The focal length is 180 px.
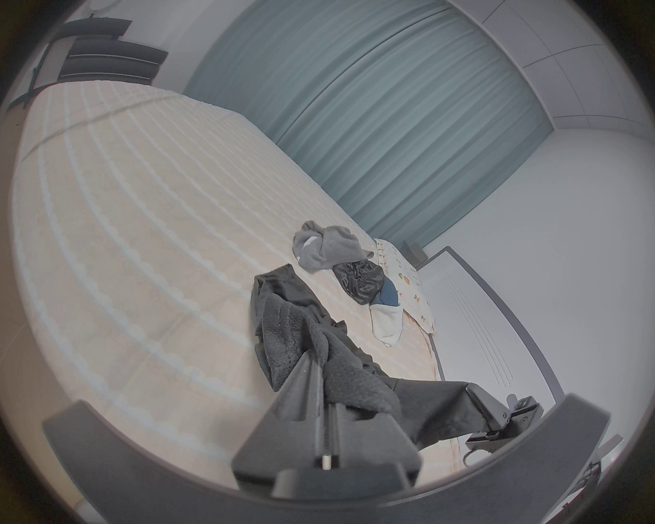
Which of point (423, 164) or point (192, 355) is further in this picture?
point (423, 164)

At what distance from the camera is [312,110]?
1230 mm

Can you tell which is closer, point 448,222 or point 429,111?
point 429,111

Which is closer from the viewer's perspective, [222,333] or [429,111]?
[222,333]

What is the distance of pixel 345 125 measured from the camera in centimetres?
125.4

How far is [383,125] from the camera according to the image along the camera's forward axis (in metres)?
1.202

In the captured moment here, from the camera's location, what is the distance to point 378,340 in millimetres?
503

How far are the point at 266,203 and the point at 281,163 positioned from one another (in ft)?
1.886

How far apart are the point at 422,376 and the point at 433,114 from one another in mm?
1841

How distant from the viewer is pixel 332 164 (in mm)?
1428

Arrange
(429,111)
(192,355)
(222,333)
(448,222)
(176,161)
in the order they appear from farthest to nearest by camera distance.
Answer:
1. (448,222)
2. (429,111)
3. (176,161)
4. (222,333)
5. (192,355)

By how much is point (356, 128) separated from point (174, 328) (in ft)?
5.513

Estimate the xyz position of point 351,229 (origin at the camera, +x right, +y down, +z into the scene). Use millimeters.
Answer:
(154, -202, 1092)

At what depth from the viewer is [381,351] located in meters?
0.476

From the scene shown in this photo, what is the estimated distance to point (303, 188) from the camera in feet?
2.981

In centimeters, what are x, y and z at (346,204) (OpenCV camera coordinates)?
(18.0, -52.5, 156.6)

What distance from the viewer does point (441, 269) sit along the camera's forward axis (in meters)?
1.169

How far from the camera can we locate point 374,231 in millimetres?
1666

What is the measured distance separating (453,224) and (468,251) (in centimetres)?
50.0

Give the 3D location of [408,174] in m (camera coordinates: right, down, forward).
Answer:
(0.712, -0.761, 1.357)

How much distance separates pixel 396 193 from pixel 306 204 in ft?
3.431

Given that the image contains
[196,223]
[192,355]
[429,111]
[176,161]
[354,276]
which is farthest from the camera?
[429,111]

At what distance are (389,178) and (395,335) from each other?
1.342 meters
